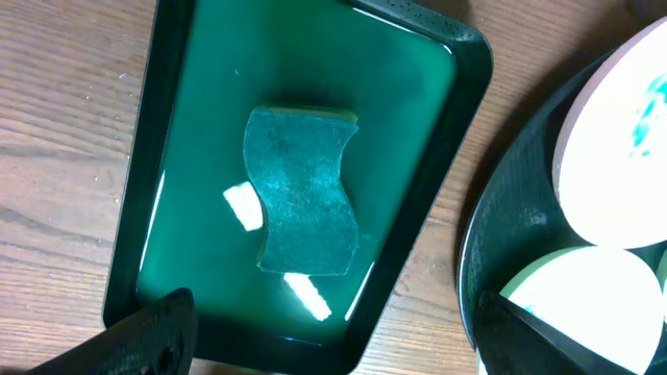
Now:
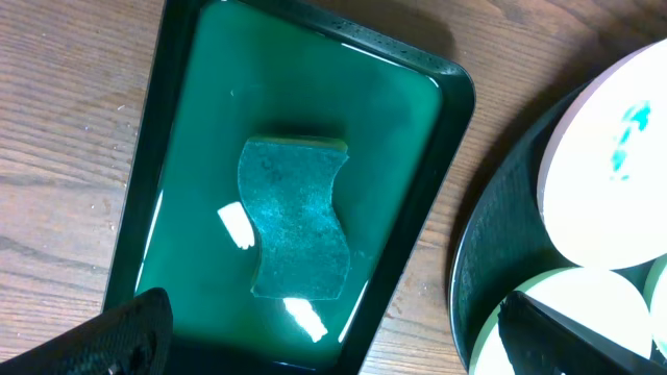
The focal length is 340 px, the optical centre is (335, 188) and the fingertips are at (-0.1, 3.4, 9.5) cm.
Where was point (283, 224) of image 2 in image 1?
[290, 197]
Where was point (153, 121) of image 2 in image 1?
[155, 91]
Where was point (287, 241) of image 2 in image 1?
[293, 214]
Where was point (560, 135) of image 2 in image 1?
[579, 109]
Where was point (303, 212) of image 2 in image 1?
[310, 185]
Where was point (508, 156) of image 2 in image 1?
[523, 130]
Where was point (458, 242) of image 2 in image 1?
[468, 219]
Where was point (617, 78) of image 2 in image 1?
[643, 47]
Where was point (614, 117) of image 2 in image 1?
[638, 88]
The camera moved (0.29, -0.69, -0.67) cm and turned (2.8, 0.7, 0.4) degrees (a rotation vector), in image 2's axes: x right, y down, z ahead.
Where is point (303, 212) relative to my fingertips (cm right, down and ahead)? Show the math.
Match in image 1: (310, 185)
Lens distortion: small
Corrected for the turn = (310, 185) rotated by (-2.8, -0.7, -0.4) degrees = (306, 202)
Disparity in y = 202 - 212 = -10 px
Pixels from centre = 202 - 188 = 14 px
Depth = (focal length * move down - pixels from centre * move ahead) / disparity = (340 * (-0.69) - 14 * (-0.67)) / (-10) = (-234.6 - (-9.38)) / (-10) = -225.22 / (-10) = 22.5 cm
Right of the camera = (x - centre x) * depth / focal length = (303 - 335) * 22.5 / 340 = -2.1 cm
Down from the camera = (y - centre y) * depth / focal length = (212 - 188) * 22.5 / 340 = 1.6 cm
Offset = (right, down, depth) - fingertips = (-2.1, 1.6, 22.5) - (-0.1, 3.4, 9.5) = (-2.0, -1.8, 13.0) cm
If I closed now, would that point be between the fingertips? no
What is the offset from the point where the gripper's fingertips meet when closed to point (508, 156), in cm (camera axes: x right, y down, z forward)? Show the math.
Match in image 1: (523, 130)
Lens distortion: small
Corrected for the turn = (523, 130) rotated by (-2.8, -0.7, -0.4) degrees = (516, 146)
Disparity in y = 146 - 156 = -10 px
Pixels from centre = 146 - 188 = -42 px
Depth = (focal length * move down - pixels from centre * move ahead) / disparity = (340 * (-0.69) - (-42) * (-0.67)) / (-10) = (-234.6 - 28.14) / (-10) = -262.74 / (-10) = 26.3 cm
Right of the camera = (x - centre x) * depth / focal length = (508 - 335) * 26.3 / 340 = 13.4 cm
Down from the camera = (y - centre y) * depth / focal length = (156 - 188) * 26.3 / 340 = -2.5 cm
Offset = (right, down, depth) - fingertips = (13.4, -2.5, 26.3) - (-0.1, 3.4, 9.5) = (13.5, -5.9, 16.8) cm
If I closed now, would that point be between the fingertips? no
